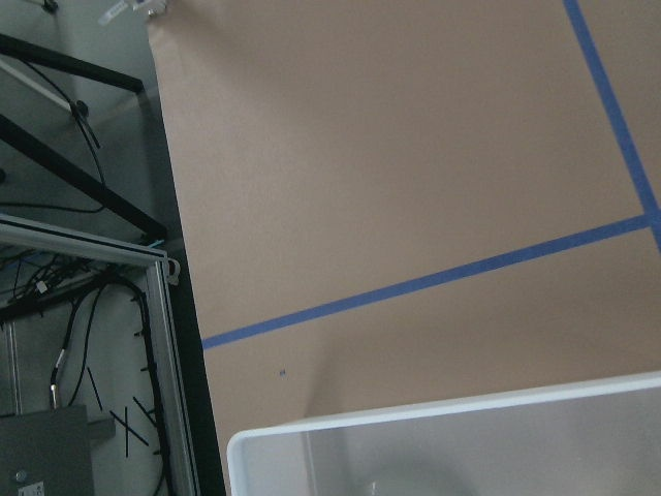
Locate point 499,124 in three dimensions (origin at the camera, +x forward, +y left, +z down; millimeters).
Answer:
(400, -140, -105)

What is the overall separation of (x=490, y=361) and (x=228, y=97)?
0.358 metres

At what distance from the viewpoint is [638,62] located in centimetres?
36.9

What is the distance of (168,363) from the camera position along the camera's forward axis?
1328 mm

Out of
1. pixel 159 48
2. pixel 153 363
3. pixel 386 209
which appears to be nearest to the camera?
pixel 386 209

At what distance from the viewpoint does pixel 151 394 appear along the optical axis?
133.6 centimetres

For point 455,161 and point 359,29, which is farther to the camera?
point 359,29

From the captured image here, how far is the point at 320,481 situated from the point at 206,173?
1.027ft

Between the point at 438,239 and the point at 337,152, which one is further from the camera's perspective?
the point at 337,152

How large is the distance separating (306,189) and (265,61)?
146mm

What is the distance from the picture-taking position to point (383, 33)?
44.8cm

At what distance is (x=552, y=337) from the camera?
0.364 metres

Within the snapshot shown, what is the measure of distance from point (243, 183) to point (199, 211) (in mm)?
55

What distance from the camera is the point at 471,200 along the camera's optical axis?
39.9cm

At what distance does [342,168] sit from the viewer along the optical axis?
44.4 cm

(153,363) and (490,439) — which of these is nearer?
(490,439)

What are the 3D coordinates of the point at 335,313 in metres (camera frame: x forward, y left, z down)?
(0.426, -0.004, 0.056)

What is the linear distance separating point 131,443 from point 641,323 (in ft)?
4.432

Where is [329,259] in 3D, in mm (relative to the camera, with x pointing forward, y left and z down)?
(435, 1, 8)

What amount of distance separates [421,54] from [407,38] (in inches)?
0.86

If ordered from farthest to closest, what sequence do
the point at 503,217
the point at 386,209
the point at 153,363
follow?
the point at 153,363
the point at 386,209
the point at 503,217

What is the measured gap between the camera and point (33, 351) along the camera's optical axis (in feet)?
4.977

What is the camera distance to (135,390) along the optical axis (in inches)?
53.40
